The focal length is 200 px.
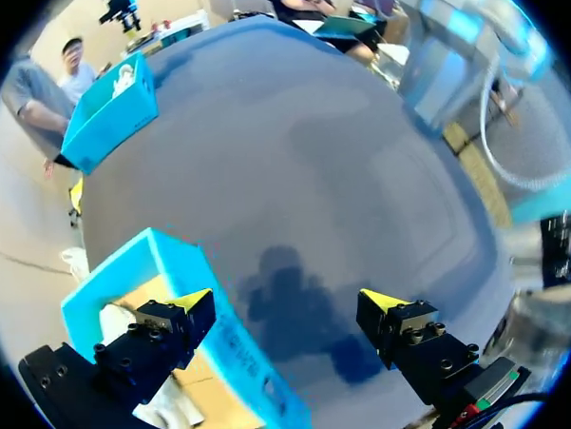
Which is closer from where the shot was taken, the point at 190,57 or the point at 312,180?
the point at 312,180

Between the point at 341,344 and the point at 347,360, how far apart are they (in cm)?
3.6

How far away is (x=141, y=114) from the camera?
1.272 feet

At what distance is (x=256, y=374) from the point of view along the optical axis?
0.654 feet

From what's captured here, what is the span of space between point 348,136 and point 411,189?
6.94 inches

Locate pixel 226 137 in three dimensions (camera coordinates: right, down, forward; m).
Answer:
(-0.126, -0.164, 0.394)

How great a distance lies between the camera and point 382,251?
12.54 inches

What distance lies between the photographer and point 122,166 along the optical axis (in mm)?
384

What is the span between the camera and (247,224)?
0.335 metres

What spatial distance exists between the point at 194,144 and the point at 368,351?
53.4cm

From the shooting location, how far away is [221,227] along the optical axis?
33.4cm

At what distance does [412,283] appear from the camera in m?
0.298

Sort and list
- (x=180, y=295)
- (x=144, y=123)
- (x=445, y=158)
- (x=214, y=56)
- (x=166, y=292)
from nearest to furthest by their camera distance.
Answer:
(x=180, y=295), (x=166, y=292), (x=445, y=158), (x=144, y=123), (x=214, y=56)

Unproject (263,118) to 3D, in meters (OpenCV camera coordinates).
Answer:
(-0.049, -0.214, 0.410)

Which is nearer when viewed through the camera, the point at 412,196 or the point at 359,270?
the point at 359,270

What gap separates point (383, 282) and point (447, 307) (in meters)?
0.180

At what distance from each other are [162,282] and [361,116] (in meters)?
0.548

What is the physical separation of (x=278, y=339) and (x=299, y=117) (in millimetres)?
437

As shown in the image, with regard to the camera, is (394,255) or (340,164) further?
(340,164)

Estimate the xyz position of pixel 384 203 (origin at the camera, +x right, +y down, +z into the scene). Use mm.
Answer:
(186, -22, 346)

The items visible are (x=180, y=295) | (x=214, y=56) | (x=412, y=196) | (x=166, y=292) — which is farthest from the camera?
(x=214, y=56)

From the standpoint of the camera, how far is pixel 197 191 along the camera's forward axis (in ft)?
1.168

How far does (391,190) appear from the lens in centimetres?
35.5
